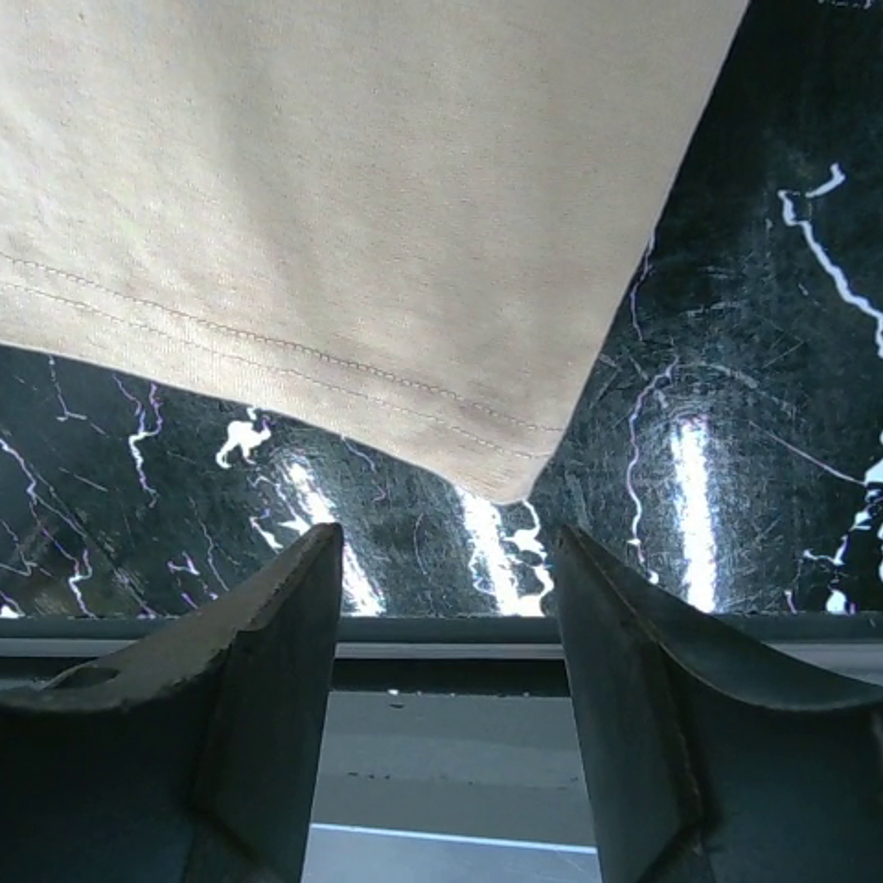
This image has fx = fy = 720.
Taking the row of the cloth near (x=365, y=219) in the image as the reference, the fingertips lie below it.
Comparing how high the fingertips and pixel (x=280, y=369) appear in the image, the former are lower.
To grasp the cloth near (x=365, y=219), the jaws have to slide left.
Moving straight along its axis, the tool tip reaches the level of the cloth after 1.7 inches.
